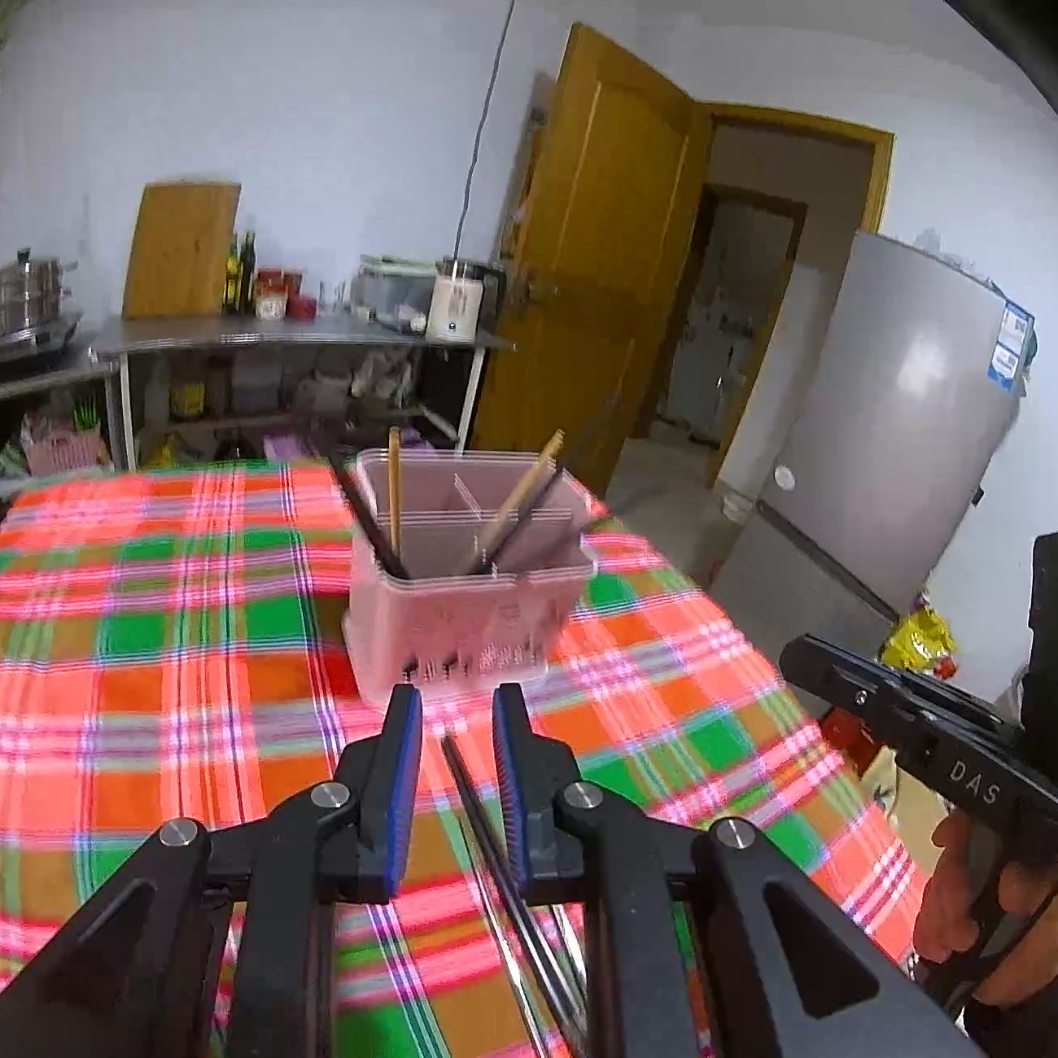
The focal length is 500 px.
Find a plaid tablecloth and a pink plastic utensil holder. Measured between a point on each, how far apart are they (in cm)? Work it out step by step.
Plaid tablecloth: pixel (142, 652), depth ≈ 30.4 cm
Pink plastic utensil holder: pixel (468, 603), depth ≈ 29.3 cm
Difference across the image ≈ 23.6 cm
Depth difference = 30.4 − 29.3 = 1.1 cm
Straight-line distance = √(difference across the image² + depth difference²) = √(23.6² + 1.1²) = 23.6 cm
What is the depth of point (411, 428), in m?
1.717
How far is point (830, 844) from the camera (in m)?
0.270
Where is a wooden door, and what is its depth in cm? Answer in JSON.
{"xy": [590, 269], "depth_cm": 149.2}
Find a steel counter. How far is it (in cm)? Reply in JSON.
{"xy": [297, 334], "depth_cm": 113.0}
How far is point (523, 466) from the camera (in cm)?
36.2
